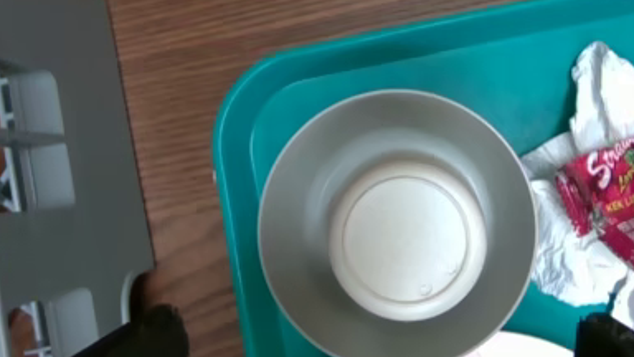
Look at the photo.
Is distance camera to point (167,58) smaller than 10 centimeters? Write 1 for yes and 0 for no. 0
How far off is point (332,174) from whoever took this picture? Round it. 24 centimeters.
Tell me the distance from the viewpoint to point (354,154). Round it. 24 centimeters.
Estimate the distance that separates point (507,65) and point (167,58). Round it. 18 centimeters.
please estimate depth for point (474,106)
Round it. 27 centimeters.
